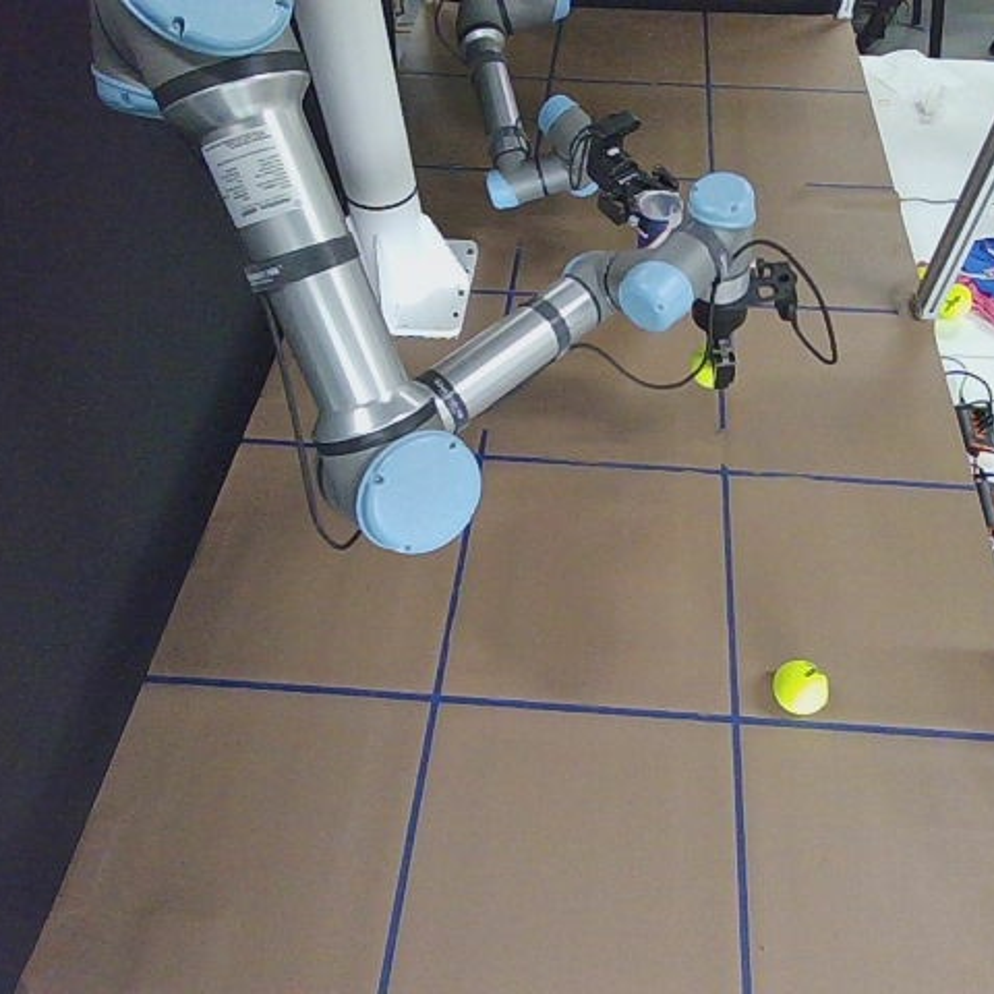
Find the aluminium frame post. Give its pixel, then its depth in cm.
(937, 282), 136.3 cm
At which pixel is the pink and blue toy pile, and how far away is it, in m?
(990, 266), 1.671 m
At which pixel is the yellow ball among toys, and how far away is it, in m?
(959, 301), 1.545 m
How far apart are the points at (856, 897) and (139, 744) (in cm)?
90.8
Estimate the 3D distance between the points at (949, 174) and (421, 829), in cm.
187.8
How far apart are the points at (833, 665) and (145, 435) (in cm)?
105.4
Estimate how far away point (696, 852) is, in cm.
91.5
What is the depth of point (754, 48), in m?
2.049
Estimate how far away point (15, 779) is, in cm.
94.2
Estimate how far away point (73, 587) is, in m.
1.013
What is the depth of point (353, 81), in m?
1.095
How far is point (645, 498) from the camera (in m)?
1.211
